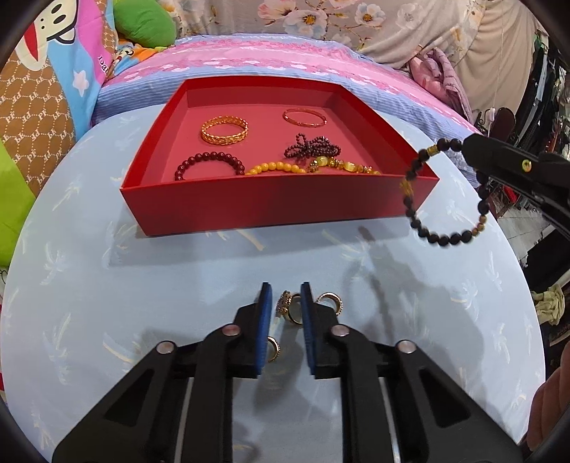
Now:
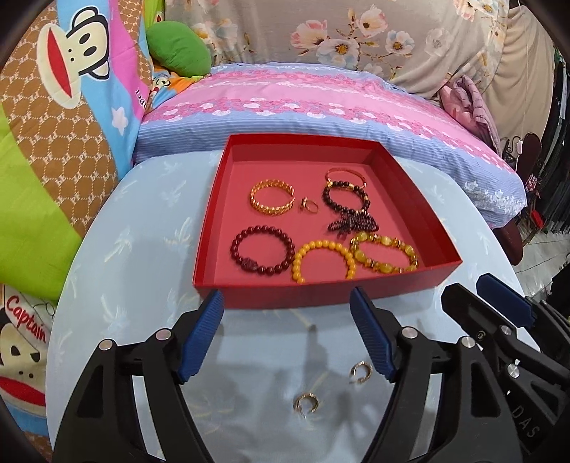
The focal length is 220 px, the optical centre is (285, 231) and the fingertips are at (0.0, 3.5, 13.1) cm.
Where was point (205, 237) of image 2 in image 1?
[145, 153]
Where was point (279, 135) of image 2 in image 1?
[234, 77]
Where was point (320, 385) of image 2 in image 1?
[280, 327]
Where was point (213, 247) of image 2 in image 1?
[156, 169]
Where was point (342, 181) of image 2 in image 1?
[301, 118]
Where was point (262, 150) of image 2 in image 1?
[217, 94]
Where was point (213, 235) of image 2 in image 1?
[157, 157]
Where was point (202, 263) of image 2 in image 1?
[139, 174]
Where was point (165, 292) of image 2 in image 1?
[105, 227]
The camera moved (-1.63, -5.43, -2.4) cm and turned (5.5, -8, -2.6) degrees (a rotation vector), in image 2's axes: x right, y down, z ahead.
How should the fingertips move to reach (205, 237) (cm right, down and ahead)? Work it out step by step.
In image 1: (145, 153)
Lens distortion: too large to triangulate
Depth by eye ≈ 17.6 cm
Right of the camera ≈ -6.7 cm
Down from the camera ≈ 0.5 cm
Offset = (right, down, depth) − fingertips = (-6.7, 0.5, 17.6) − (0.0, 3.5, 13.1) = (-6.7, -3.0, 4.5) cm
Between the fingers? no
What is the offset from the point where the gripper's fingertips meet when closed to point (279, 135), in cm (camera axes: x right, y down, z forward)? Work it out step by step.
In image 1: (234, 77)
Lens distortion: too large to triangulate
Depth by eye ≈ 30.2 cm
Right of the camera ≈ -0.8 cm
Down from the camera ≈ -14.1 cm
Offset = (right, down, depth) − fingertips = (-0.8, -14.1, 30.2) − (0.0, 3.5, 13.1) = (-0.8, -17.6, 17.1) cm
Between the fingers? no
